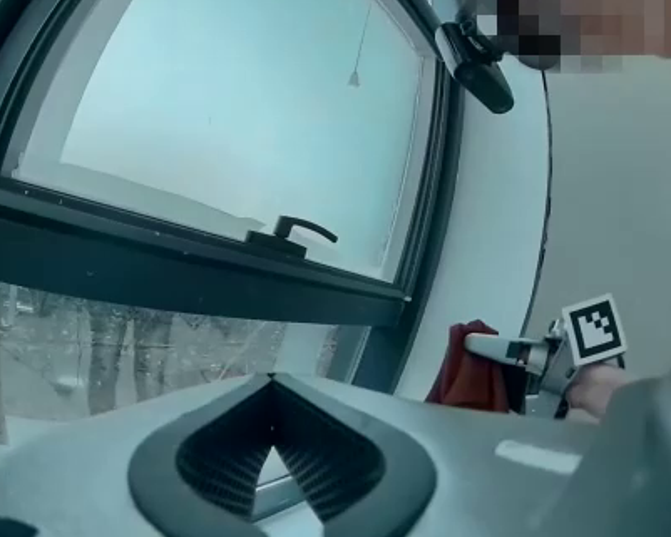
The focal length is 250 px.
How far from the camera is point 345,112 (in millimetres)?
491

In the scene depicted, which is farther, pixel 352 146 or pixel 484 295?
pixel 484 295

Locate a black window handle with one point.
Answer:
(285,228)

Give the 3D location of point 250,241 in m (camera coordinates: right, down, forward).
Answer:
(-0.125, -0.040, 0.358)

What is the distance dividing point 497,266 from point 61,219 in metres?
0.846

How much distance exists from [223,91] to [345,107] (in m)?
0.274

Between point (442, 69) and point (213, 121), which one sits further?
point (442, 69)

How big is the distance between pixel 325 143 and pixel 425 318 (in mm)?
528

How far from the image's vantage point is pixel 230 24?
0.275 meters

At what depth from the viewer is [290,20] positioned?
13.67 inches

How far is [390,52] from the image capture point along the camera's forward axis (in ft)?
1.864

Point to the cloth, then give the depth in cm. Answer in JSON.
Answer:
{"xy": [462, 367], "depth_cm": 33.2}

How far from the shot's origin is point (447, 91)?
0.671 meters

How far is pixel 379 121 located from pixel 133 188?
560 mm

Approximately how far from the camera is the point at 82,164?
0.630 feet

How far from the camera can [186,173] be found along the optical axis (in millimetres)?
295

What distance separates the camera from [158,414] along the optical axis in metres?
0.063

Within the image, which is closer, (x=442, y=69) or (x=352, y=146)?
(x=352, y=146)

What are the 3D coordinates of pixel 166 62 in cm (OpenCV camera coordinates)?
(-21.3, -28.8, 23.1)
